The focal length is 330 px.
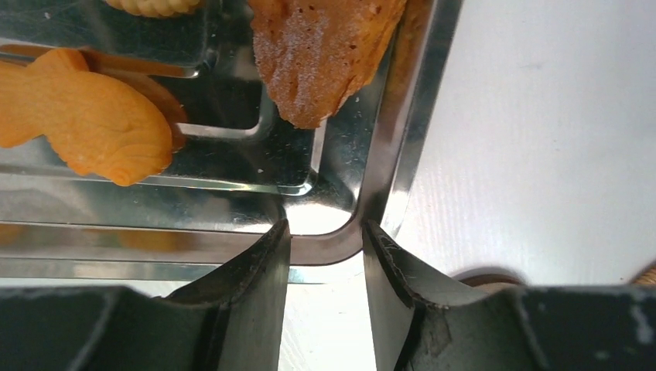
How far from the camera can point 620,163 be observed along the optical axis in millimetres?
173

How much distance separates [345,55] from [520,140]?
9.9cm

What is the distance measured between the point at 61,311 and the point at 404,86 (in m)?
0.125

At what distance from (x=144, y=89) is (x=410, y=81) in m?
0.099

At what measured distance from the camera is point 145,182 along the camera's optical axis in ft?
0.438

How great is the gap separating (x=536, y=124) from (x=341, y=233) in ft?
0.344

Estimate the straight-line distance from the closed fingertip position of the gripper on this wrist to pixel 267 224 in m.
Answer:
0.027

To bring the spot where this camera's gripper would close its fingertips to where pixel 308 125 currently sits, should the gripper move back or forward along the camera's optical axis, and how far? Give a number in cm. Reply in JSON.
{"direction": "back", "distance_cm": 2.3}

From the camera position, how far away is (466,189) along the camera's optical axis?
163 millimetres

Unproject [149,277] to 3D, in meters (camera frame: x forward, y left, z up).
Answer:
(0.146, 0.079, -0.040)

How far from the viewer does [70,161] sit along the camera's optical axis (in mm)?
111

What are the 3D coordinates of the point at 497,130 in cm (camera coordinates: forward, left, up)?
(15.2, -7.7, 2.6)

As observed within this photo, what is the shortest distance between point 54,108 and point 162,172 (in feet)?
0.131

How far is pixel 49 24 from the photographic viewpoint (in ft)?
0.349

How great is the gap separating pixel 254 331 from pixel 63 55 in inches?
4.16

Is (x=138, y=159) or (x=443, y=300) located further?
(x=138, y=159)

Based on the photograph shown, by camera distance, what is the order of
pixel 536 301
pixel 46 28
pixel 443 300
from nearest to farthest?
pixel 536 301 < pixel 443 300 < pixel 46 28

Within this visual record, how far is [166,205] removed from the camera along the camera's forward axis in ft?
0.456

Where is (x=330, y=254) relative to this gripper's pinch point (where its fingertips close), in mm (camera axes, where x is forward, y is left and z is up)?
(8, -2, -14)

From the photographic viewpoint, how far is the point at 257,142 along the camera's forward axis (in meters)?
0.135

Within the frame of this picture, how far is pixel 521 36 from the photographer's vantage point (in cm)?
13.6

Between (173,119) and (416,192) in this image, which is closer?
(173,119)

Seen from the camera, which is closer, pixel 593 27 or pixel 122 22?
pixel 122 22

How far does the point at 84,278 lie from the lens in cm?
14.5

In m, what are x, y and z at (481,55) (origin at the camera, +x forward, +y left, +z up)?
(0.137, -0.063, 0.055)

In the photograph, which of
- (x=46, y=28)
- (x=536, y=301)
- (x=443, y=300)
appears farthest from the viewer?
(x=46, y=28)

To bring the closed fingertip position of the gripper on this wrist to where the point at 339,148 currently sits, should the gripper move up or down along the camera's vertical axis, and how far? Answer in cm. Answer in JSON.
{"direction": "up", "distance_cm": 3.4}
